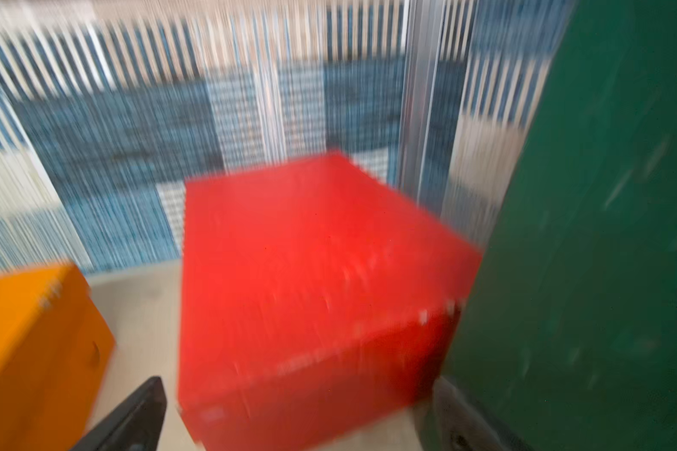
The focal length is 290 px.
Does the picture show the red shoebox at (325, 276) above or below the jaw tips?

Above

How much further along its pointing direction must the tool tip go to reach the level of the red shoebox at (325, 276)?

14.3 centimeters

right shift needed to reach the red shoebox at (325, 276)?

Yes

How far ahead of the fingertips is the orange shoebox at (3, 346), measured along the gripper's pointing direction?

8.7 centimeters

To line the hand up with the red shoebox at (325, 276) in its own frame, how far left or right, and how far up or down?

Right by 2.0 centimeters, then down by 5.3 centimeters

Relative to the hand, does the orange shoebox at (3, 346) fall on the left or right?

Left

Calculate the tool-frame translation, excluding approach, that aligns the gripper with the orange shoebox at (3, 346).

Left by 21.4 centimeters, then down by 7.2 centimeters

